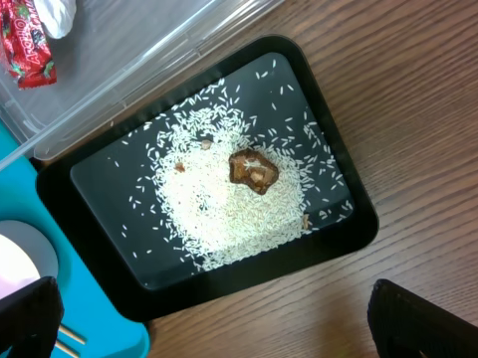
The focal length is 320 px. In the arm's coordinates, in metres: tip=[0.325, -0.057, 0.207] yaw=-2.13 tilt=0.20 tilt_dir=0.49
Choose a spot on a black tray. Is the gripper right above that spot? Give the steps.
Black tray: pixel (143, 301)
Spot straight below the gripper: (254, 141)
Offset right in the image ≈ -0.114 m
Offset up in the image ≈ -0.185 m
Image right, in the arm's axes = (cos(yaw), sin(yaw)) = (cos(-2.13), sin(-2.13)) = (-0.531, -0.848)
Image up, in the arm's axes = (-sin(yaw), cos(yaw)) = (0.848, -0.531)
Move = offset right × image right + offset up × image up = -0.114 × (-0.531, -0.848) + (-0.185) × (0.848, -0.531) = (-0.096, 0.195) m
Goal = tip + move = (0.325, -0.057) + (-0.096, 0.195) = (0.229, 0.138) m
Distance to move = √((-0.096)² + 0.195²) = 0.217 m
Lined up (within 0.02 m)? 0.217 ≥ 0.02, so no
